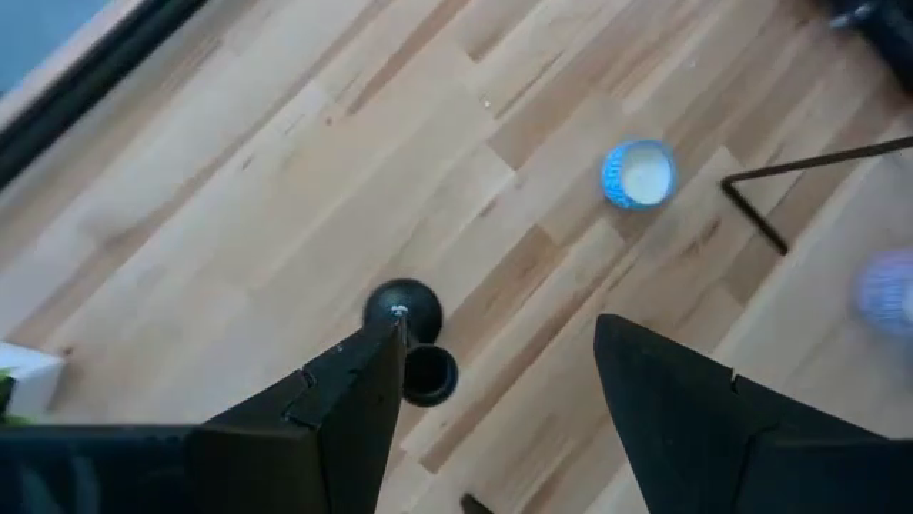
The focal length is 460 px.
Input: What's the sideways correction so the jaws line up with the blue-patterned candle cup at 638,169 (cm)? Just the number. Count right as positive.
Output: 15.0
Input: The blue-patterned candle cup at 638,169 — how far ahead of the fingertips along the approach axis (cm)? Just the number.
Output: 32.1
